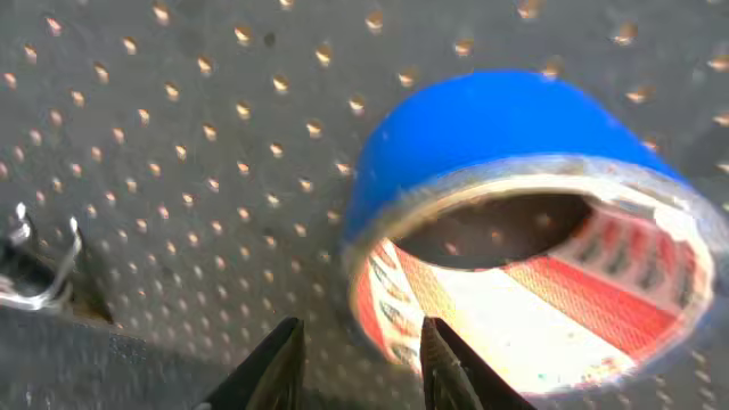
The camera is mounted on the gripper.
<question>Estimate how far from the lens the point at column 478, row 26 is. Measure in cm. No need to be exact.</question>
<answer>10cm</answer>
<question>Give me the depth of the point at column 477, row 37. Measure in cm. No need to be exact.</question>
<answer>10cm</answer>
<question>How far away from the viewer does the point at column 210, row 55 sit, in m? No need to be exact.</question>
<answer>0.12m</answer>
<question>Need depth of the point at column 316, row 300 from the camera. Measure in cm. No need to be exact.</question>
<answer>20cm</answer>
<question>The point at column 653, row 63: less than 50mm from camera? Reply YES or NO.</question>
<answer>NO</answer>
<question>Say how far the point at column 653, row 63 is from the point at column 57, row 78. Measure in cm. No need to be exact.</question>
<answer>19cm</answer>
